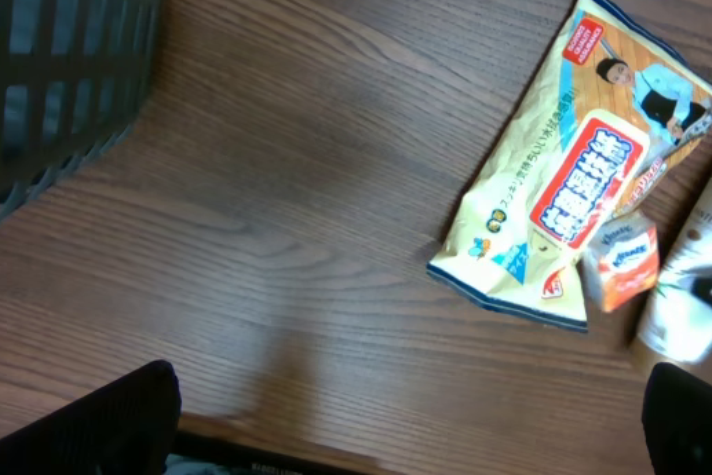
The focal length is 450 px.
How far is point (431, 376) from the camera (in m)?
0.40
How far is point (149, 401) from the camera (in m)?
0.09
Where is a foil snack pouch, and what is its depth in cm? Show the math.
Location: (619, 110)
Edge pixels: (485, 307), (662, 41)
Apparent size = √((662 - 485)² + (307 - 41)²) = 320 px
Physical size ≈ 23.5 cm
Depth = focal length × physical size / apparent size = 450 × 23.5 / 320 = 33.0 cm
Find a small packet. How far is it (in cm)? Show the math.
Location: (621, 259)
Edge pixels: (587, 280), (655, 240)
Apparent size = √((655 - 587)² + (280 - 240)²) = 79 px
Physical size ≈ 5.9 cm
Depth = focal length × physical size / apparent size = 450 × 5.9 / 79 = 33.6 cm
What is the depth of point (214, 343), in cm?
36.5
